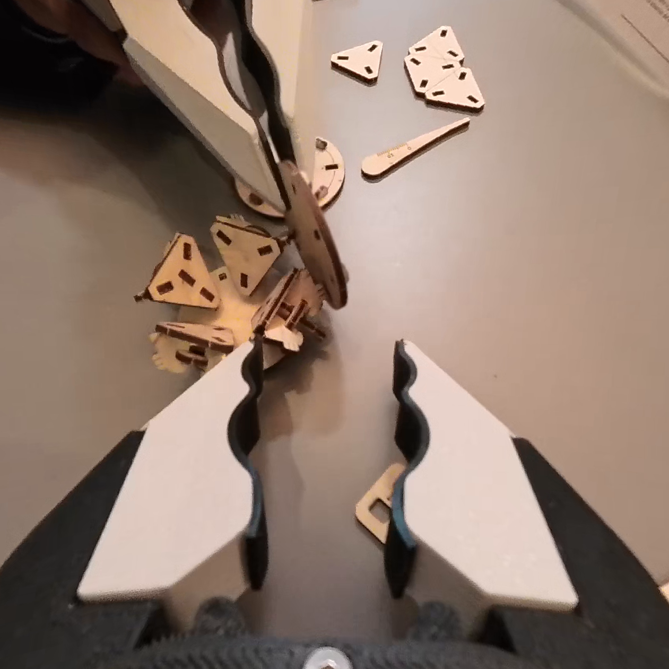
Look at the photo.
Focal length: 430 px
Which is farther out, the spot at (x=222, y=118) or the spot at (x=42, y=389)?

spot at (x=42, y=389)

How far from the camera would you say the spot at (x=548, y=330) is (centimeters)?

17.2

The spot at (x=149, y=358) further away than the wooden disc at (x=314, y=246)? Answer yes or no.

Yes

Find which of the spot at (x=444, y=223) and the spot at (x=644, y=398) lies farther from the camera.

spot at (x=444, y=223)

